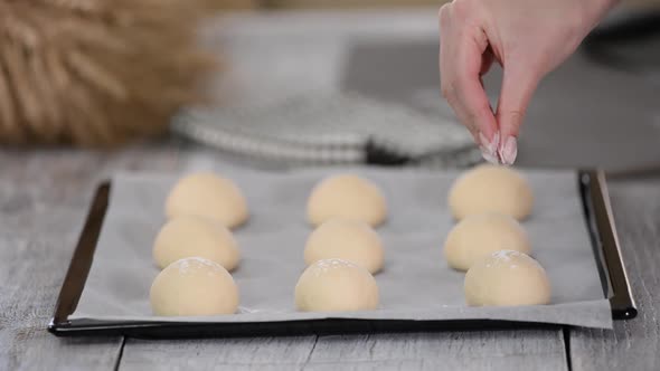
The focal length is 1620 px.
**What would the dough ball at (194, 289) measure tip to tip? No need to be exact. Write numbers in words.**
six centimetres

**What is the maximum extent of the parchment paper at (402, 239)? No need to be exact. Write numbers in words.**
forty centimetres

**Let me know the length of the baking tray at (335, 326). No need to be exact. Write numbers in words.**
forty-two centimetres

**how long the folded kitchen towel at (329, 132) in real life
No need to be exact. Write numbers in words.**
twenty-nine centimetres

